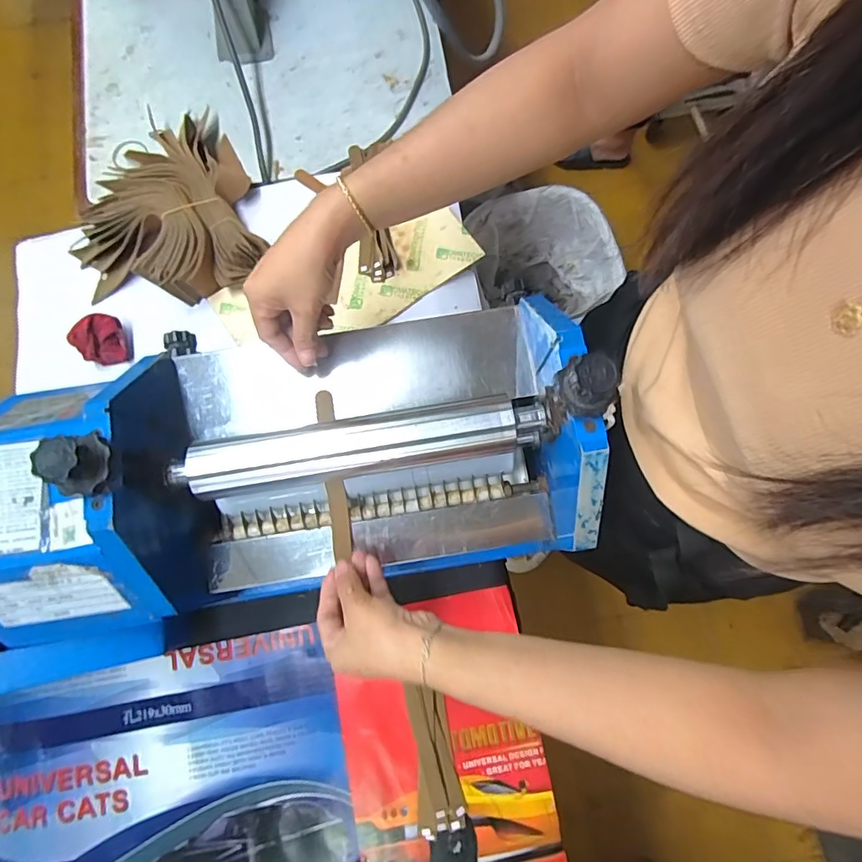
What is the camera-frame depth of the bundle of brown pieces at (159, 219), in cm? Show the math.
Edges: (72, 250), (266, 250)
Actual size across the view ≈ 24.3 cm
Size in pixels = 266 - 72 = 194 px
Focal length ≈ 500 px
Depth = focal length · actual size / size in pixels = 500 · 24.3 / 194 = 62.6 cm
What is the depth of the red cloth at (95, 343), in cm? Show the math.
Edges: (66, 339), (129, 340)
Actual size across the view ≈ 7.5 cm
Size in pixels = √((129 - 66)² + (340 - 339)²) = 63 px
Depth = focal length · actual size / size in pixels = 500 · 7.5 / 63 = 59.5 cm
